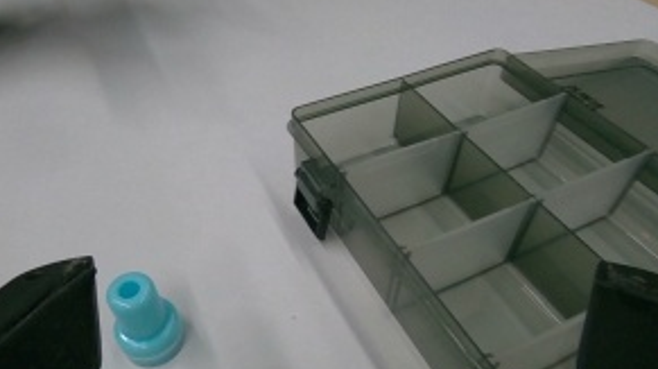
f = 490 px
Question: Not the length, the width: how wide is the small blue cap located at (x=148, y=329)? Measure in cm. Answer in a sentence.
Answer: The real-world width of the small blue cap located at (x=148, y=329) is close to 2.3 cm.

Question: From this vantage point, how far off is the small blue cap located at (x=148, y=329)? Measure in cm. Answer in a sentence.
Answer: Along the camera's viewing axis, the small blue cap located at (x=148, y=329) is 18.7 cm out.

